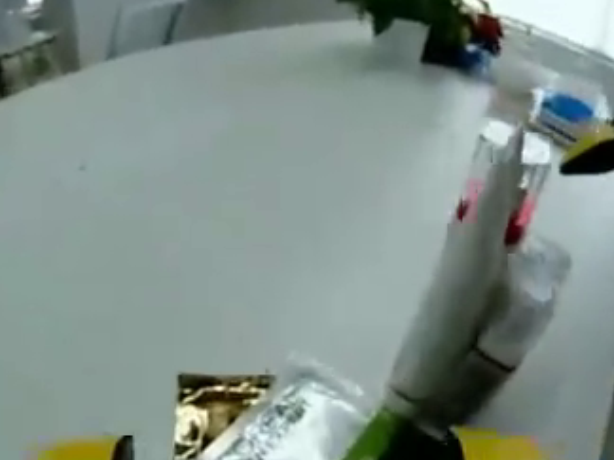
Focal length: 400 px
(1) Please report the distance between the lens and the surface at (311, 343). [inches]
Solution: Roughly 10.7 inches
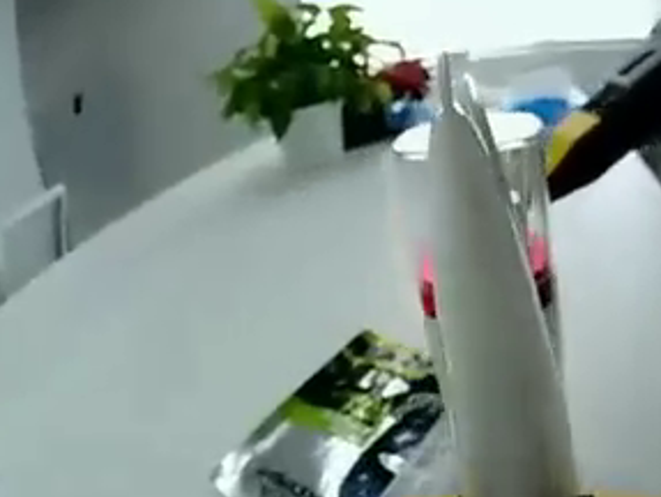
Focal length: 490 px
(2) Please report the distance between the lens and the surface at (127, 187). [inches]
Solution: Roughly 108.3 inches
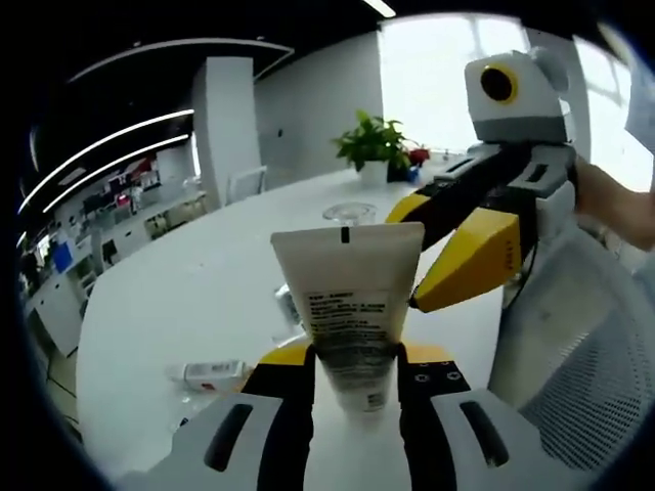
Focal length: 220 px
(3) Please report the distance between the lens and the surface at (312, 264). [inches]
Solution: Roughly 2.9 inches
